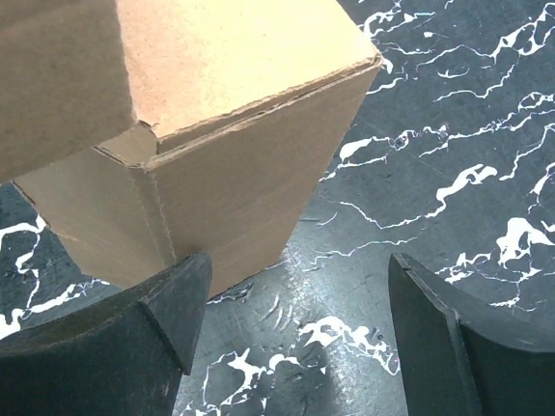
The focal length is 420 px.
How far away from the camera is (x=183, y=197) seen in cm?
10.7

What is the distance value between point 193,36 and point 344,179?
0.659 ft

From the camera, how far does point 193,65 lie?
92 mm

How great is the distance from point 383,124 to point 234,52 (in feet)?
0.729

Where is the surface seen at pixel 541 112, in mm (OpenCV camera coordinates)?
(206, -75, 306)

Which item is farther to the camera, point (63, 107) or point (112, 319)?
point (112, 319)

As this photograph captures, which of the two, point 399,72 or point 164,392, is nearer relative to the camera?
point 164,392

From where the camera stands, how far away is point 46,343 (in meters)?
0.072

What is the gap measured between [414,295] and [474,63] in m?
0.279

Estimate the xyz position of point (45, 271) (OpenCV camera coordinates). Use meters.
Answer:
(-0.137, 0.038, 0.261)

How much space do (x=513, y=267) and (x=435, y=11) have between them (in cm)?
21.4

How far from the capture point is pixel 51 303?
0.255m

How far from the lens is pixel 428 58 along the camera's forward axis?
12.49 inches

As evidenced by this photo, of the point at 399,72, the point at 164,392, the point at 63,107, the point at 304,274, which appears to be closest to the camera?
the point at 63,107

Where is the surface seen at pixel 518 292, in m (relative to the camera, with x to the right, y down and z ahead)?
(0.161, 0.057, 0.263)

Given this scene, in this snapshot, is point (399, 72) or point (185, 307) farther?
point (399, 72)

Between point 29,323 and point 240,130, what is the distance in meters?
0.222

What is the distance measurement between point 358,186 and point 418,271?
0.170m

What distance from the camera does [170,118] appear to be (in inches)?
3.35

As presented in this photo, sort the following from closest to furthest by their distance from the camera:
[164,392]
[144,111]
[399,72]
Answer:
[144,111], [164,392], [399,72]

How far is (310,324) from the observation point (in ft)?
0.835

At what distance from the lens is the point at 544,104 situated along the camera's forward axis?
0.308m

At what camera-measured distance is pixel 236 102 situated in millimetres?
90
